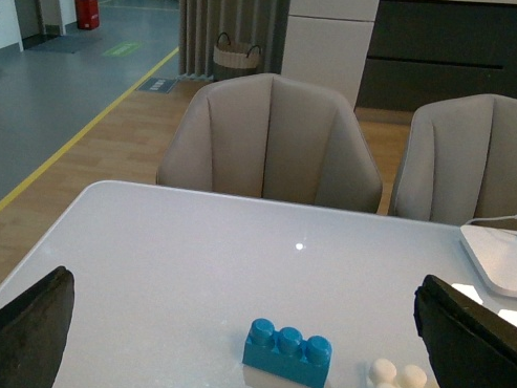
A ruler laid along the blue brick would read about 9.1 cm.
